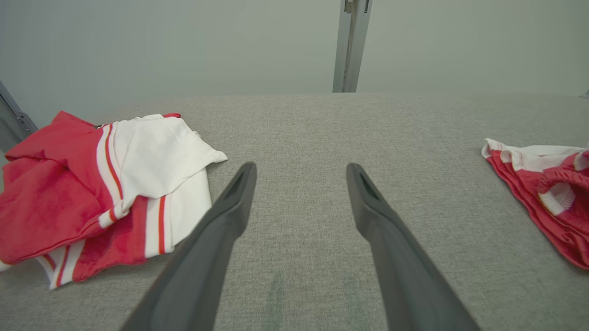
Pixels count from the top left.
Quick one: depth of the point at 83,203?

~169mm

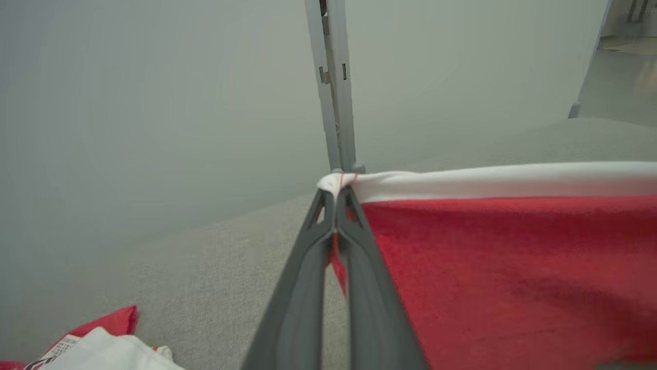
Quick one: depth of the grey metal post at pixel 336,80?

~569mm

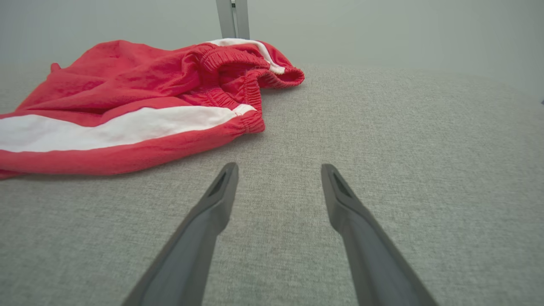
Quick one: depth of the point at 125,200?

~140mm

